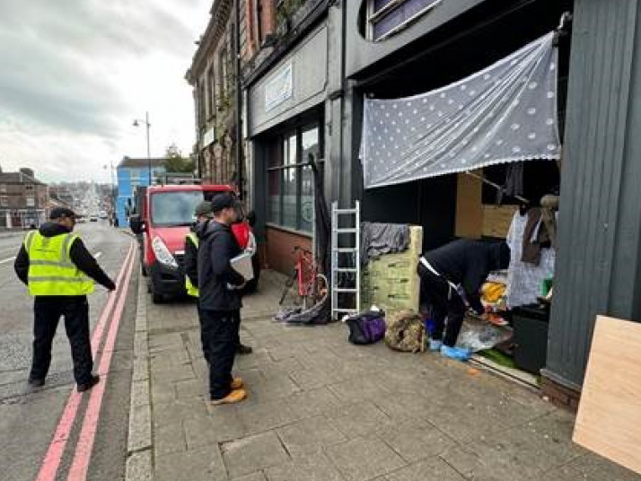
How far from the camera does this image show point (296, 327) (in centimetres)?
583

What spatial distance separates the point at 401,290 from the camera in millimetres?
5932

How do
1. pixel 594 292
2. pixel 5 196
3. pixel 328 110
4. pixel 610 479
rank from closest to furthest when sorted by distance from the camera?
pixel 610 479, pixel 594 292, pixel 328 110, pixel 5 196

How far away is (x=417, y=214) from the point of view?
7.06 meters

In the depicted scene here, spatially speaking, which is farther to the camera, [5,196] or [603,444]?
[5,196]

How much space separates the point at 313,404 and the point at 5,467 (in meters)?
2.35

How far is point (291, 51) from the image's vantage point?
26.8 ft

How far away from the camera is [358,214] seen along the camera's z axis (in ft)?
20.1

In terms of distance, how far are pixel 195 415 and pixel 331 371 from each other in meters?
1.46

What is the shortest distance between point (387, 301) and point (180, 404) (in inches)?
136

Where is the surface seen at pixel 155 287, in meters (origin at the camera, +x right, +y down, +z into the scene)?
(-2.96, 0.85, 7.07)

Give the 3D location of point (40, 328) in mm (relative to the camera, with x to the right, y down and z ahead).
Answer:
(-2853, 905, 4018)

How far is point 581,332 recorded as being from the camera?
3197 millimetres

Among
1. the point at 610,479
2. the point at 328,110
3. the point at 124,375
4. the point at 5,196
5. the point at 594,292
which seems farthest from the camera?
the point at 5,196

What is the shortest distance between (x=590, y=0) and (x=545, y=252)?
251 centimetres

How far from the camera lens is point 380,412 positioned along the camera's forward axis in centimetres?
339

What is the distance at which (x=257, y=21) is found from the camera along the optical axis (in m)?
10.8

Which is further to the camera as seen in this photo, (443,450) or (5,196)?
(5,196)

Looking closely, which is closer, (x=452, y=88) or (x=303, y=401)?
(x=303, y=401)

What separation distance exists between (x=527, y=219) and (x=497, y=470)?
302cm

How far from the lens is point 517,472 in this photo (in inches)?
103

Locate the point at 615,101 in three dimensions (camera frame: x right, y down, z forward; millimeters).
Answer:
(2168, -1017, 2872)

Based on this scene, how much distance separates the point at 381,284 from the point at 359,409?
2.92 m
